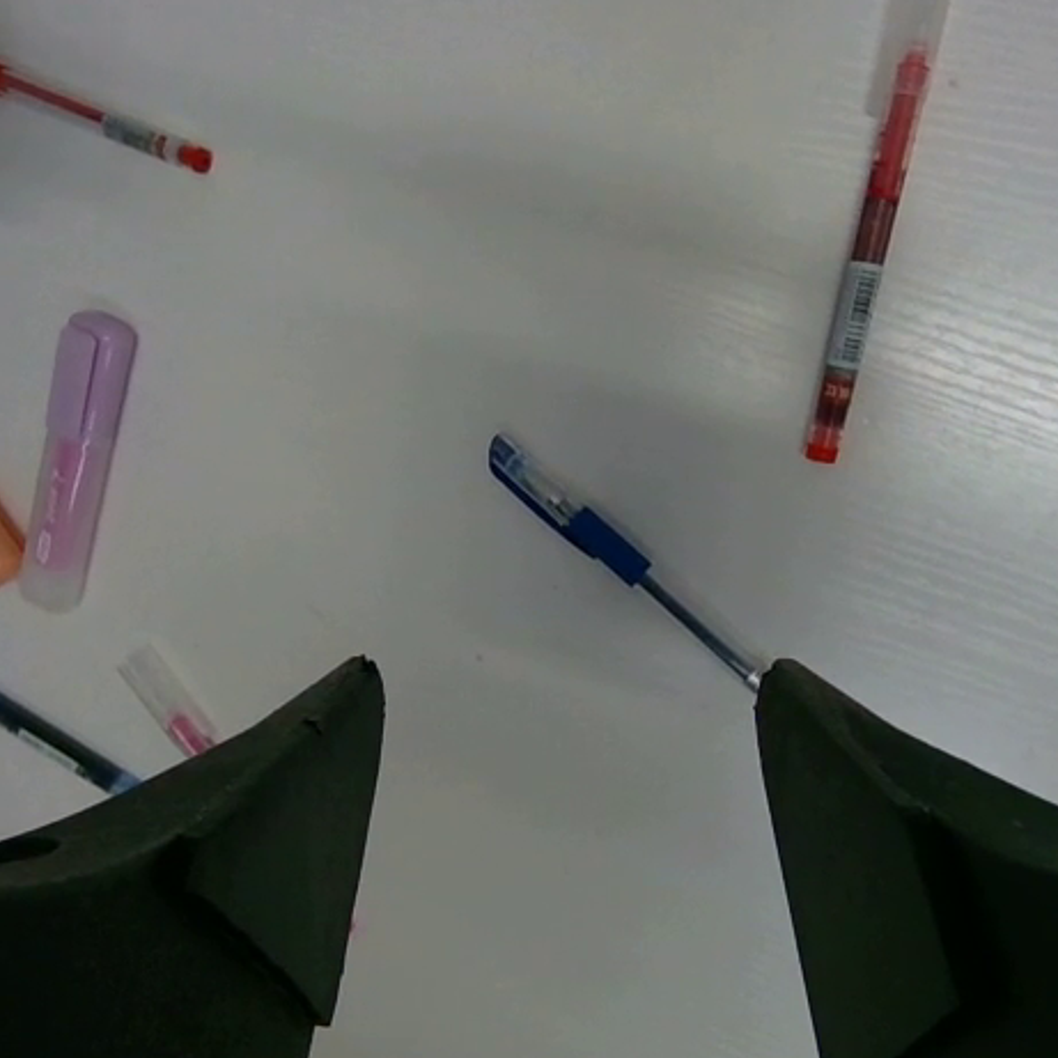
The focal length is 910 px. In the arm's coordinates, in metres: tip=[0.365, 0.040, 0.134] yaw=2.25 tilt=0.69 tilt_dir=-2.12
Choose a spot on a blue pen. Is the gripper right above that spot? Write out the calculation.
Blue pen: pixel (613, 549)
Where the gripper would land: (697, 522)
Error right in the image ~ -0.026 m
Error up in the image ~ -0.008 m
Image right, in the arm's axes = (cos(yaw), sin(yaw)) = (cos(2.25), sin(2.25)) = (-0.628, 0.778)
Image up, in the arm's axes = (-sin(yaw), cos(yaw)) = (-0.778, -0.628)
Move = error right * image right + error up * image up = -0.026 * (-0.628, 0.778) + (-0.008) * (-0.778, -0.628) = (0.023, -0.015) m
Target = tip + move = (0.365, 0.040) + (0.023, -0.015) = (0.388, 0.025) m
Length of the move = sqrt(0.023**2 + (-0.015)**2) = 0.027 m
Lined up (within 0.02 m)? 0.027 >= 0.02, so no
